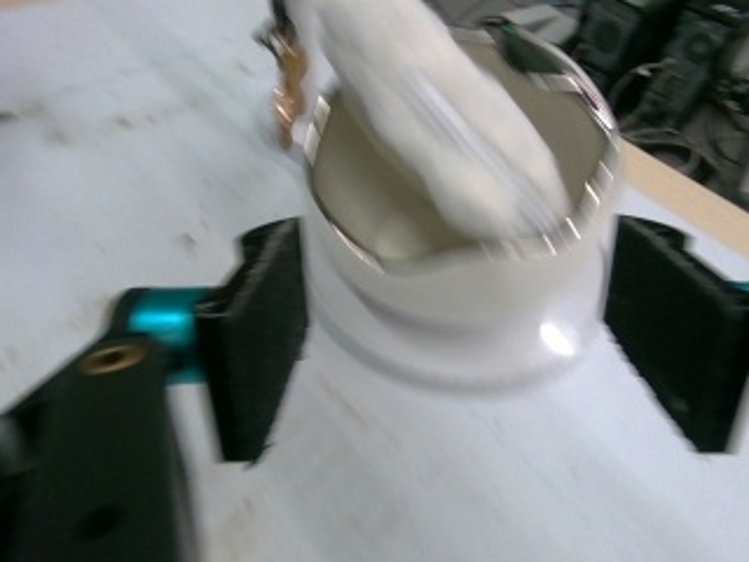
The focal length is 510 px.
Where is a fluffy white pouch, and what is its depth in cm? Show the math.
Position in the image: (445, 118)
Endpoints: (386, 146), (479, 71)
Size in pixels = √((479 - 386)² + (146 - 71)²) = 119 px
Actual size ≈ 3.8 cm
Distance = focal length × actual size / size in pixels = 510 × 3.8 / 119 = 16.3 cm
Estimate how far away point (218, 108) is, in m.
0.35
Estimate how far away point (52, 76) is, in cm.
35.4
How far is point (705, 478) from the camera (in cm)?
22.2
